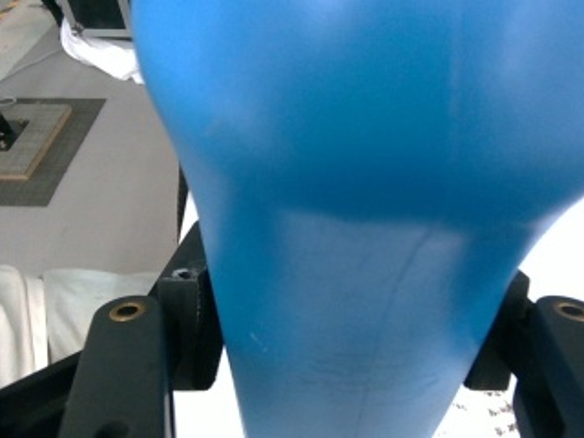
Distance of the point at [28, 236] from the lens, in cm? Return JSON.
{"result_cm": 115.0}
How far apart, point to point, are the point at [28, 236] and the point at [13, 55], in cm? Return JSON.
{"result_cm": 115.1}
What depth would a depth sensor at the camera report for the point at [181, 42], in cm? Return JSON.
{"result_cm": 3.9}
